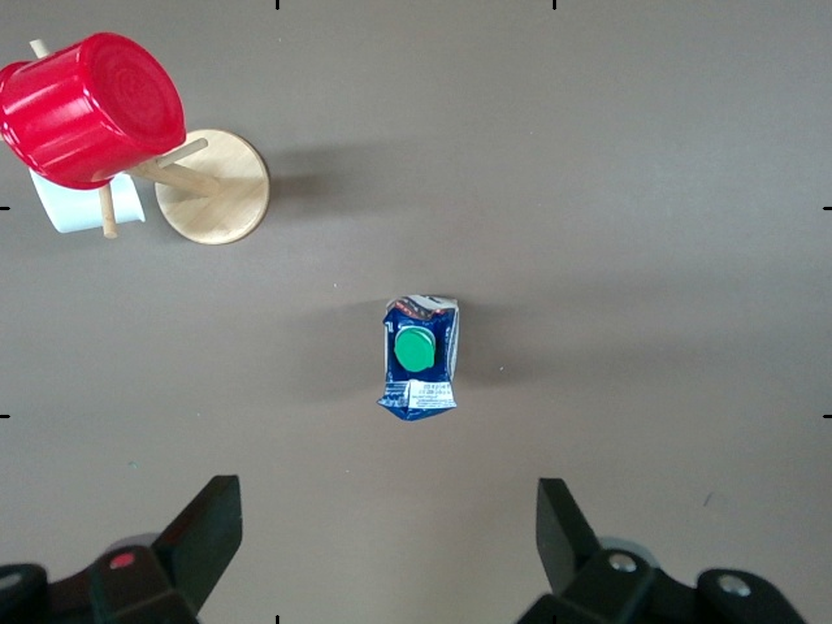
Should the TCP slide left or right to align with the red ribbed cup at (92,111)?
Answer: Left
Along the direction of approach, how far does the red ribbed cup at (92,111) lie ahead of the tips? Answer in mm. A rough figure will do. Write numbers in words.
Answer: One hundred thirteen millimetres
